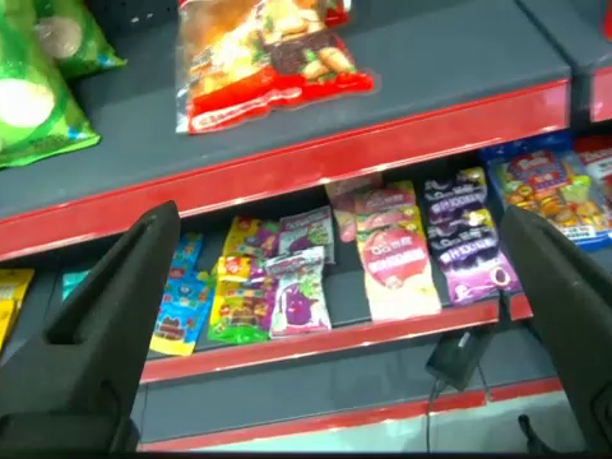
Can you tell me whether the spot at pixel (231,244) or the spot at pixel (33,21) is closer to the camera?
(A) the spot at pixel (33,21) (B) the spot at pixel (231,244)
(A)
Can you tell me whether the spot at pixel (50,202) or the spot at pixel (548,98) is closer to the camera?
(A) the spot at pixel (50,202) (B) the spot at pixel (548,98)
(B)
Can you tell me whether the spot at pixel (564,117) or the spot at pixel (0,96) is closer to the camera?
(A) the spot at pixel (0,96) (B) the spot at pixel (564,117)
(B)
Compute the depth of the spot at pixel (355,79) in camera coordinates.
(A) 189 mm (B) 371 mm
(B)
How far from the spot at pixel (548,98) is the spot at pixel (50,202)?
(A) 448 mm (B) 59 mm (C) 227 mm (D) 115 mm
(A)
